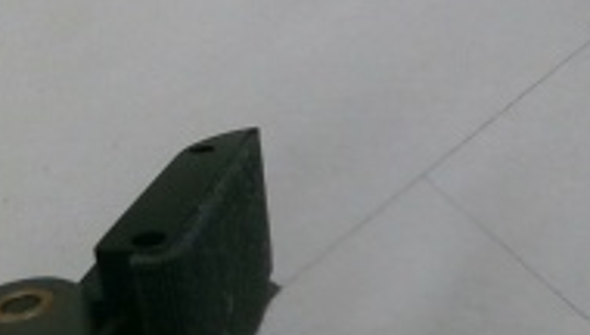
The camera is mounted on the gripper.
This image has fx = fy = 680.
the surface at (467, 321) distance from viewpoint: 14.8 cm
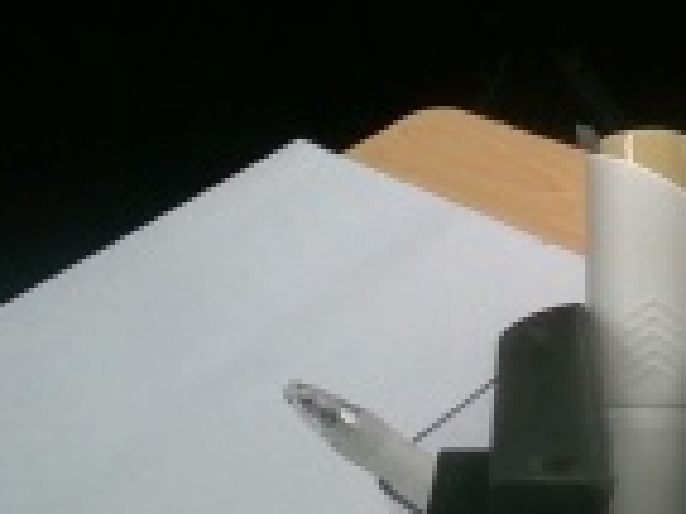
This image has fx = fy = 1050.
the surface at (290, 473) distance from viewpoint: 39.6 cm
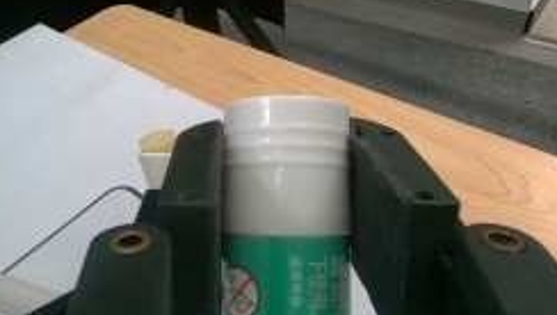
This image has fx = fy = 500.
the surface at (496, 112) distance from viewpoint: 130.1 cm
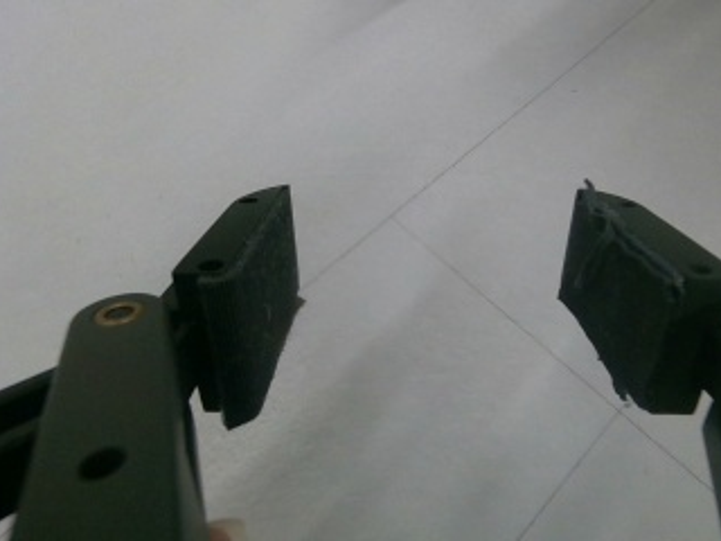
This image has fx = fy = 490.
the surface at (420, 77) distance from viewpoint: 19.8 cm
